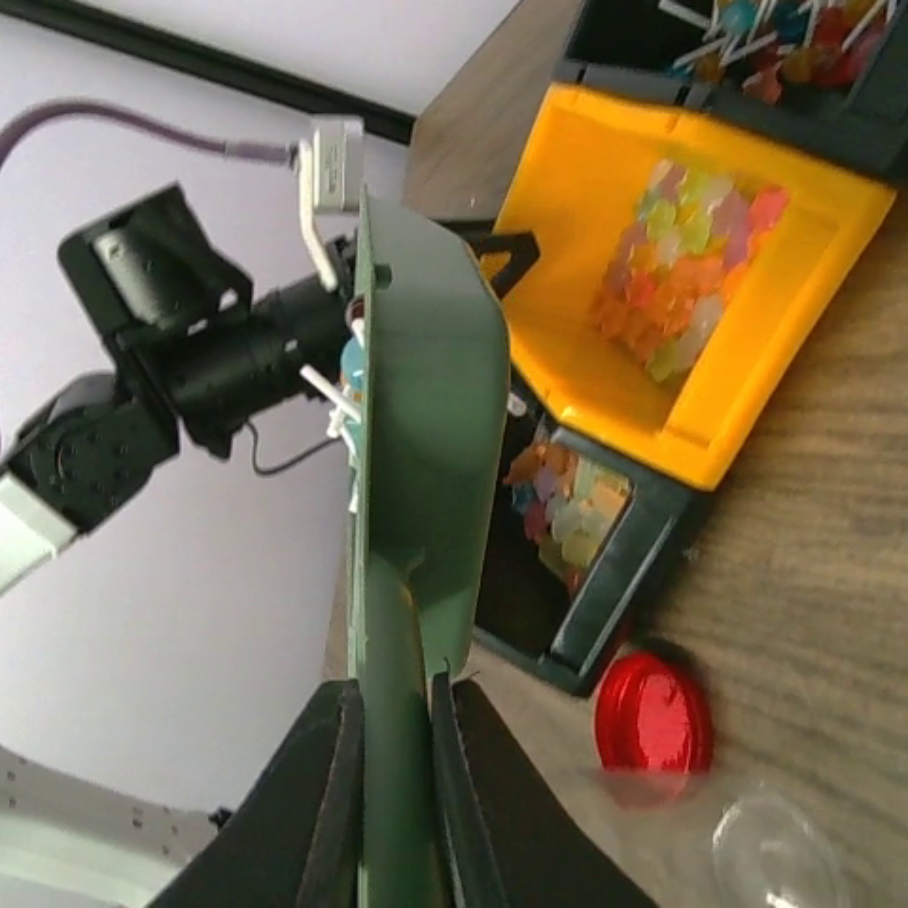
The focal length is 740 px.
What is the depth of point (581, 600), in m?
0.33
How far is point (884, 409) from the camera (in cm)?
25.7
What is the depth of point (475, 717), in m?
0.08
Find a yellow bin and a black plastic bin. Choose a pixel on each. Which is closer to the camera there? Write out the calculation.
Yellow bin: at (598, 146), depth: about 37.9 cm
Black plastic bin: at (874, 127), depth: about 23.4 cm
Depths: 23.4 < 37.9
Closer: black plastic bin
